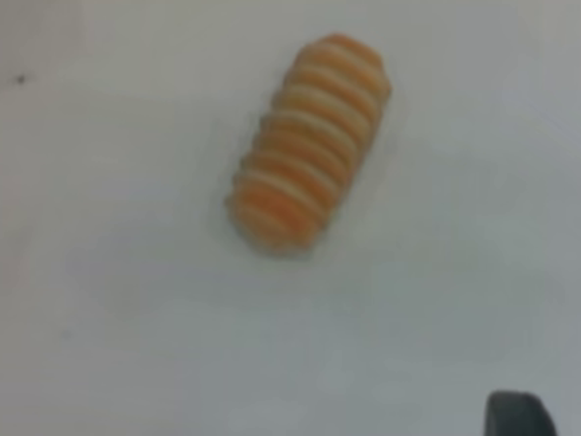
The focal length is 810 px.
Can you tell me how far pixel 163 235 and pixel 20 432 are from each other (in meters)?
0.13

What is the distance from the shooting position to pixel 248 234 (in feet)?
1.58

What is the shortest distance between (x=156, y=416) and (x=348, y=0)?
31.1 cm

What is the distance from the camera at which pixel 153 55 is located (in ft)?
1.78

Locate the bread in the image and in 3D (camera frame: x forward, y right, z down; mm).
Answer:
(309, 144), at (463, 11, -42)

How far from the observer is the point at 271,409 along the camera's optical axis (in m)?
0.43

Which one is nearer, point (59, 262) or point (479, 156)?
point (59, 262)

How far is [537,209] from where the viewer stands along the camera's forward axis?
0.50 metres

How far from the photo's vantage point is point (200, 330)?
1.482 feet

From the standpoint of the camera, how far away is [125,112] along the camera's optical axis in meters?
0.52

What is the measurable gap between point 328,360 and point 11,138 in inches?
9.22

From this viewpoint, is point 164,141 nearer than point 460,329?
No

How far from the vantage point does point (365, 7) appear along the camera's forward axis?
1.865 feet

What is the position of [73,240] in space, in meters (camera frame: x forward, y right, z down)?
(0.476, -0.124, 0.013)

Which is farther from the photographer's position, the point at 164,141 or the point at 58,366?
the point at 164,141

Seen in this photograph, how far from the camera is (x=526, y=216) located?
49.4 cm

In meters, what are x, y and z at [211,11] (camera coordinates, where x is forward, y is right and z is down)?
(0.561, -0.053, -0.139)

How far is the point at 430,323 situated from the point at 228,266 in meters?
0.12
